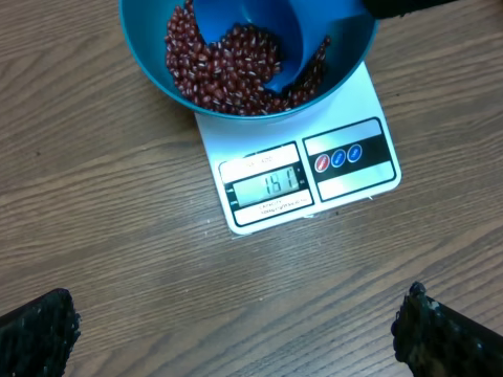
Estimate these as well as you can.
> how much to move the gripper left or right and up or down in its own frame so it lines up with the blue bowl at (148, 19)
74 mm to the left and 75 mm up
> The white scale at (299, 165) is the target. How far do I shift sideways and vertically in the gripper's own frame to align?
47 mm to the right and 35 mm down
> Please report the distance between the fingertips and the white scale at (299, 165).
201 mm
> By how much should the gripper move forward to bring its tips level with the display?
186 mm
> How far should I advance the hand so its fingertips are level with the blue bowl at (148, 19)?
227 mm
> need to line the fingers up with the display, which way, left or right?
right
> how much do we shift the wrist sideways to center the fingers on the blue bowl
74 mm to the left
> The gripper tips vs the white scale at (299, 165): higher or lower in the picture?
lower
